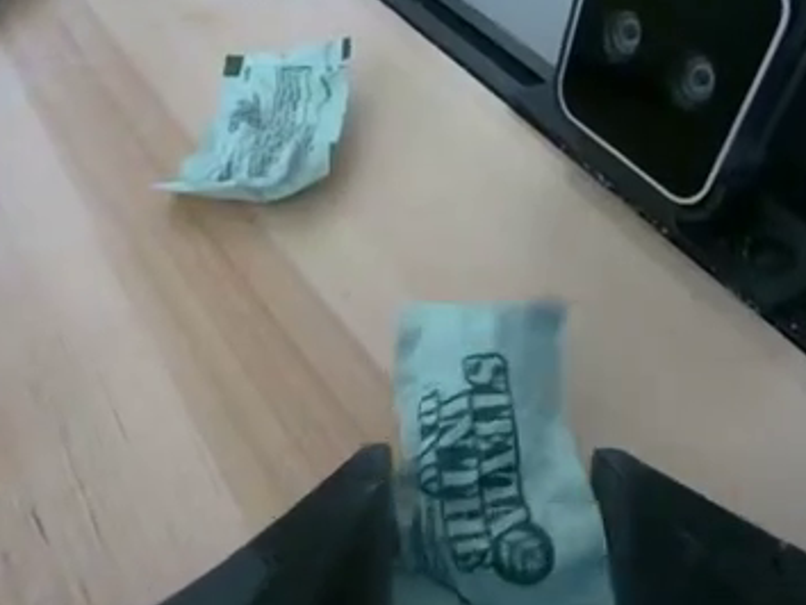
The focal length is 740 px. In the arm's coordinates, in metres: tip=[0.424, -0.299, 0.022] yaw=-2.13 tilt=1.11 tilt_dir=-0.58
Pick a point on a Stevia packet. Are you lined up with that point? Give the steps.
Stevia packet: at (483, 494)
Where the gripper would land if lowered straight down: (495, 480)
Gap right in the picture: about -0.003 m
Gap up in the picture: about -0.009 m
Picture right, in the arm's axes = (cos(yaw), sin(yaw)) = (cos(-2.13), sin(-2.13)) = (-0.531, -0.848)
Picture up, in the arm's axes = (-sin(yaw), cos(yaw)) = (0.848, -0.531)
Move = gap right * picture right + gap up * picture up = -0.003 * (-0.531, -0.848) + (-0.009) * (0.848, -0.531) = (-0.006, 0.007) m
Target = tip + move = (0.424, -0.299) + (-0.006, 0.007) = (0.418, -0.292) m
Length of the move = sqrt((-0.006)^2 + 0.007^2) = 0.009 m
Lined up (within 0.02 m)? 0.009 < 0.02, so yes
